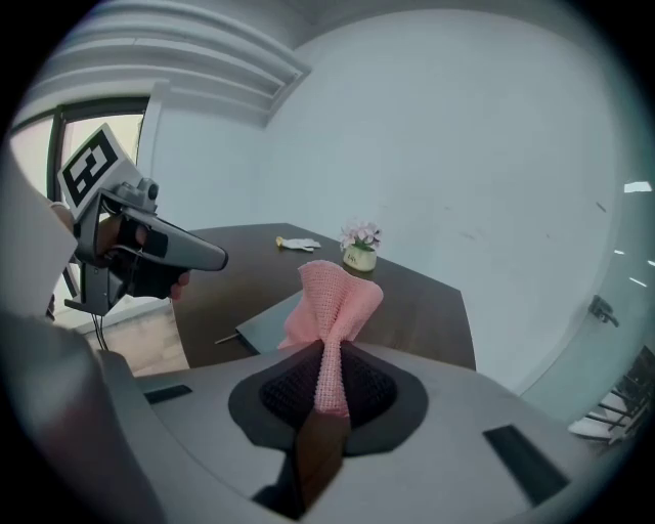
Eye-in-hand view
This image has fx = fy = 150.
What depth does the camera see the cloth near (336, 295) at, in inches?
5 in.
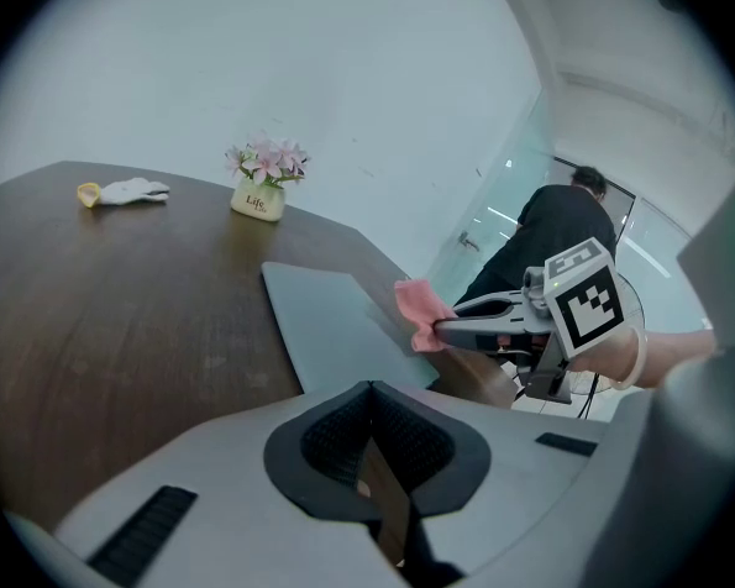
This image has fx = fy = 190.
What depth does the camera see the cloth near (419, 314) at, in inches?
9 in.
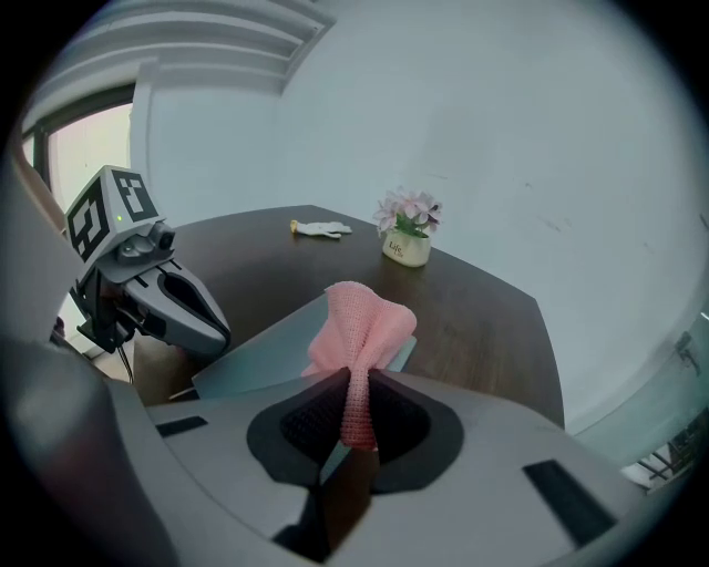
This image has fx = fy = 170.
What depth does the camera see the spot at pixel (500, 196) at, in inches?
16 in.
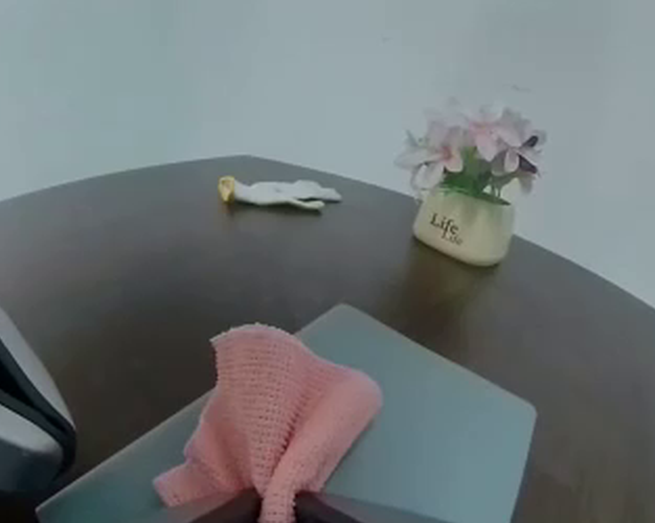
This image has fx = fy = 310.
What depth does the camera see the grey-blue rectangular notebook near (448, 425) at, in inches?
6 in.
